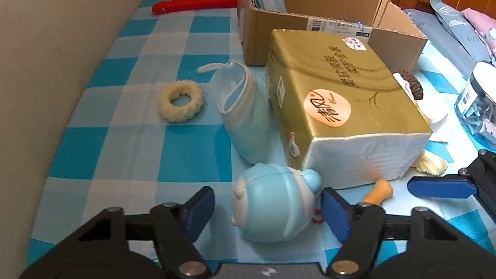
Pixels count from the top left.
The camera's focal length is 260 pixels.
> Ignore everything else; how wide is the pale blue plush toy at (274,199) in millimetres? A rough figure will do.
46 millimeters
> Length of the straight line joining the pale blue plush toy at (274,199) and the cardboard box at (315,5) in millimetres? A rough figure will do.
326 millimeters
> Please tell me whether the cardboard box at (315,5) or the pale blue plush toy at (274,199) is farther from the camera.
the cardboard box
